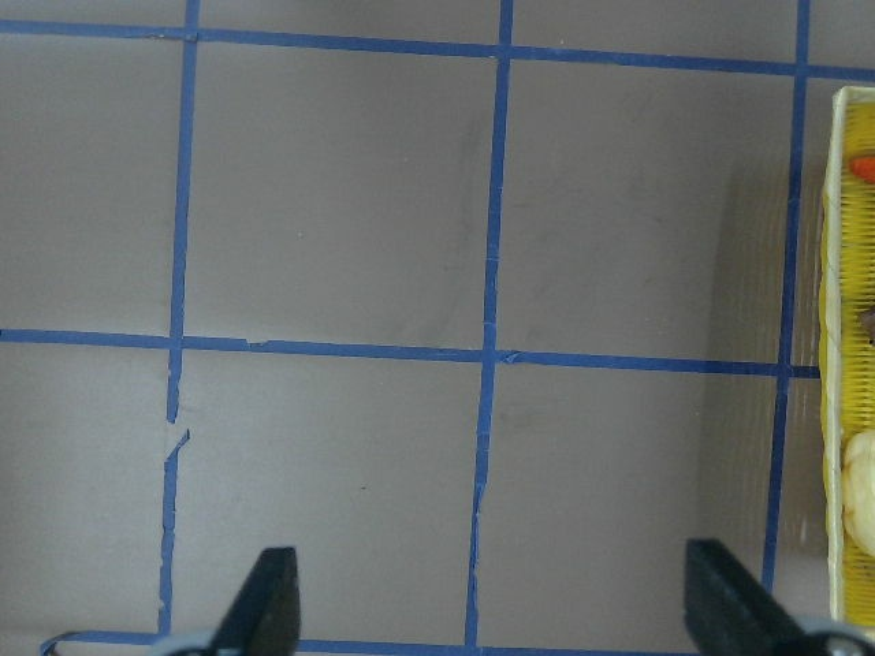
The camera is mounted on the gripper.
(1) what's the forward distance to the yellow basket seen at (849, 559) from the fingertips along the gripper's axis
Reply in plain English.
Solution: For the fingertips to be even with the yellow basket seen at (849, 559), the arm must advance 30.5 centimeters.
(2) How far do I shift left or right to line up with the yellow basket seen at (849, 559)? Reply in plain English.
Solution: Measured sideways from the fingers, the position of the yellow basket seen at (849, 559) is 29.4 centimeters to the right.
